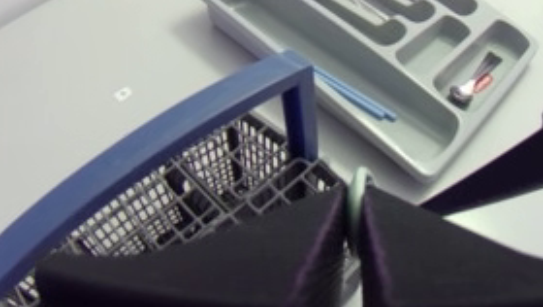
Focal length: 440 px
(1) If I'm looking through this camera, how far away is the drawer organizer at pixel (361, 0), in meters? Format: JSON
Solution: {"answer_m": 0.564}
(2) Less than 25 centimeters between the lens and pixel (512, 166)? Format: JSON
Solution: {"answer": true}
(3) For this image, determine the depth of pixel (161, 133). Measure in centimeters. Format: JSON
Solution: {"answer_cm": 17.1}
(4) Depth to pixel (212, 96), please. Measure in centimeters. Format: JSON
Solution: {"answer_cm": 18.4}
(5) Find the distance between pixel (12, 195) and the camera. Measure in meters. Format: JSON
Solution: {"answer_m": 0.400}
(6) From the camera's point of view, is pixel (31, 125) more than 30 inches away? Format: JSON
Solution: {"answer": false}
